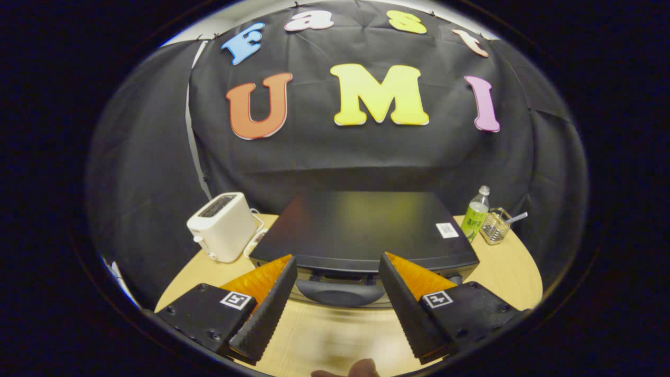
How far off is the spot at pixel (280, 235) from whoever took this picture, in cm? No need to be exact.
23 cm

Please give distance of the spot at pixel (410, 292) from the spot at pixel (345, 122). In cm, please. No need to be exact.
59 cm

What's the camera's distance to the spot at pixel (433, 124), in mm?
520 mm

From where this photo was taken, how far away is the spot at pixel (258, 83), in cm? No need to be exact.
51 cm

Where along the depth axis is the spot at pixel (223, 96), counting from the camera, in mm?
529 mm

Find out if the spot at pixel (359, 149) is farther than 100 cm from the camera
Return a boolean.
false

